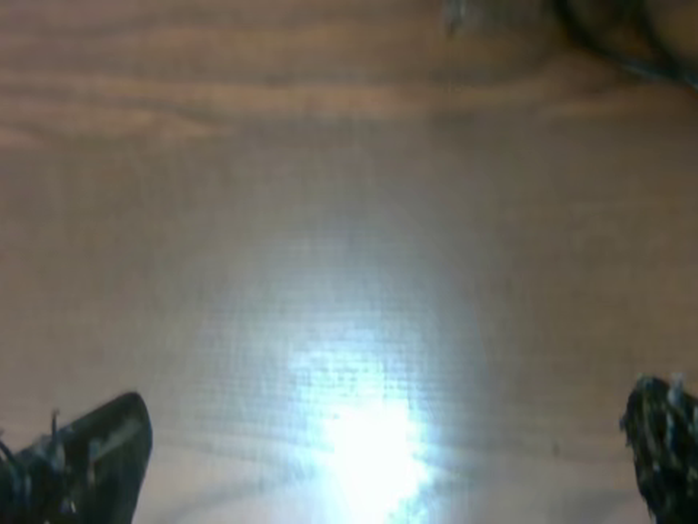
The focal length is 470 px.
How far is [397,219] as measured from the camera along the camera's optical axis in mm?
223

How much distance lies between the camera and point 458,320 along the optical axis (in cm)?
22.7

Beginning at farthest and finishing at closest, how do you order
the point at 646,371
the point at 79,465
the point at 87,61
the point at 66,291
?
the point at 66,291
the point at 87,61
the point at 646,371
the point at 79,465

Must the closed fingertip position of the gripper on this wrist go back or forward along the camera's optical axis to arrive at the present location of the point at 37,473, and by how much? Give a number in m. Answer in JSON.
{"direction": "back", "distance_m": 0.023}

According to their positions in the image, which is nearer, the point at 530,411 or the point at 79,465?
the point at 79,465

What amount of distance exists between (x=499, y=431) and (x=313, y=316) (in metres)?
0.11

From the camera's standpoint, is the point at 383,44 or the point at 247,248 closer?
the point at 383,44

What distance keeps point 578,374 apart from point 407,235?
105 millimetres

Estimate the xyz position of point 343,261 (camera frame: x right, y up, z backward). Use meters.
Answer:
(-0.002, 0.000, -0.233)

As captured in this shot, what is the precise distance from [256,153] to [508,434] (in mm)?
187

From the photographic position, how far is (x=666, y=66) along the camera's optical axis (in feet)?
0.61

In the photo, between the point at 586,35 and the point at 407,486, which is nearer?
the point at 586,35

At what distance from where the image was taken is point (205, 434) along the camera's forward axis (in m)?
0.27

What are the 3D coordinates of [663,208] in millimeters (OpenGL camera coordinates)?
(137, 23, -197)

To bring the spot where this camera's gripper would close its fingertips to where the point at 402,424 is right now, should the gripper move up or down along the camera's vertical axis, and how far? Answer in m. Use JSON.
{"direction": "down", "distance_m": 0.050}

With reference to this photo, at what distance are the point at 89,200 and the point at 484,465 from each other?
24.9 cm

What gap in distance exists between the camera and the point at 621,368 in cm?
21.4

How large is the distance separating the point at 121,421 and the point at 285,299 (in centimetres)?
15.4

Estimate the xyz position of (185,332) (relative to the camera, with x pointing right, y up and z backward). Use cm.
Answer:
(-8.8, -3.8, -26.1)

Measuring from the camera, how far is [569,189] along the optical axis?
20.4 cm

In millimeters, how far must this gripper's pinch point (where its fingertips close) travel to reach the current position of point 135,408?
48

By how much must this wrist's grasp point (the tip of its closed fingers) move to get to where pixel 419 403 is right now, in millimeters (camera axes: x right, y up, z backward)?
(31, -38, -145)

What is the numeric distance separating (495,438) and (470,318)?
0.213 feet

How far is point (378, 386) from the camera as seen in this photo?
0.795 feet

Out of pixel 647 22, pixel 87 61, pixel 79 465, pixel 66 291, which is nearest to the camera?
pixel 79 465

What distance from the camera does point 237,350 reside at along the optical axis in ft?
0.84

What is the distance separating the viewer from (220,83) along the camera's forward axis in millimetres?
228
